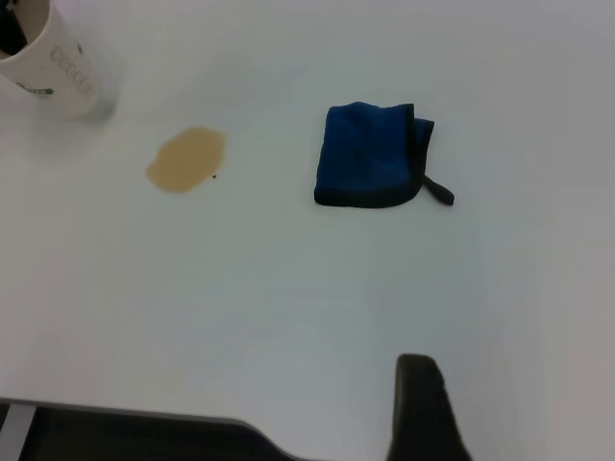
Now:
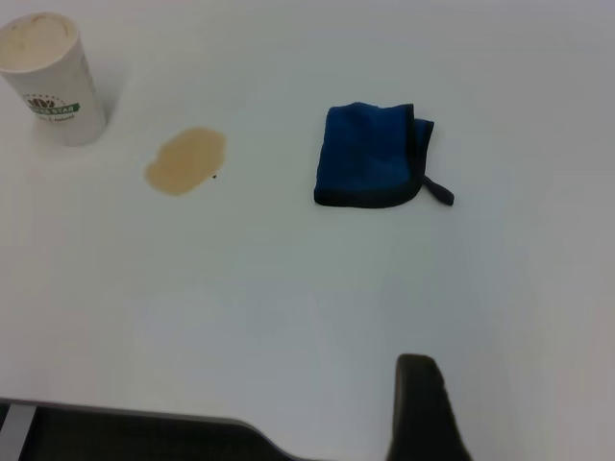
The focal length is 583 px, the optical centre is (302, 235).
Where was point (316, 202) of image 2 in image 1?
[316, 201]
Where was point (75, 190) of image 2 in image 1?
[75, 190]
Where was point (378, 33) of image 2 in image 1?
[378, 32]
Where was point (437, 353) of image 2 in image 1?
[437, 354]
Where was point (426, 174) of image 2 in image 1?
[426, 174]
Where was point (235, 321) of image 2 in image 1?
[235, 321]
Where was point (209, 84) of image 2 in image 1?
[209, 84]
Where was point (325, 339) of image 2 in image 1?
[325, 339]
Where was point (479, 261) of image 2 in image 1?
[479, 261]
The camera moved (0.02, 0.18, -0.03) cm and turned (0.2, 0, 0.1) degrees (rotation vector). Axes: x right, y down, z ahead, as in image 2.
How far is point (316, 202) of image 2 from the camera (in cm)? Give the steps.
In image 1: (316, 201)
Lens distortion: small
Without the rotation = (316, 201) rotated by (-0.2, 0, -0.1) degrees = (316, 203)
Disparity in y = 203 − 202 = 1 px, too small to triangulate
Estimated depth ≈ 57.9 cm
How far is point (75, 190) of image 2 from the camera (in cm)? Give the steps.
In image 1: (75, 190)
Lens distortion: small
Without the rotation = (75, 190) rotated by (-0.2, 0, -0.1) degrees = (75, 192)
Disparity in y = 192 − 190 = 2 px, too small to triangulate
Estimated depth ≈ 60.9 cm
